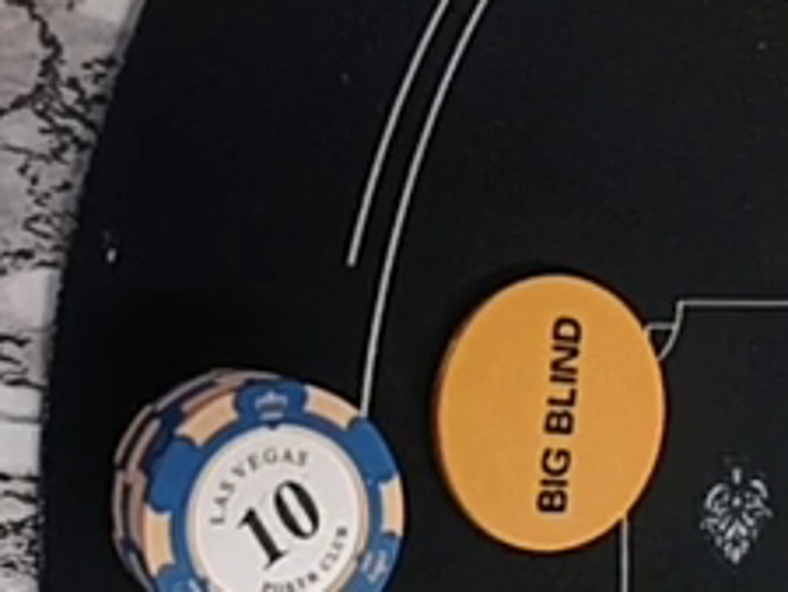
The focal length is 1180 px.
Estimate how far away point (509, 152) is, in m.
0.207
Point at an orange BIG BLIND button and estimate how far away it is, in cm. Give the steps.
Position in the image: (551, 383)
Edges: (549, 278), (549, 551)
Size in the image = 551 - 278 = 273 px
Actual size ~ 4.9 cm
Distance from the camera = focal length * actual size / size in the image = 1180 * 4.9 / 273 = 21.2 cm
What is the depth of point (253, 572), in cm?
16.6
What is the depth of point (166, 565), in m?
0.160
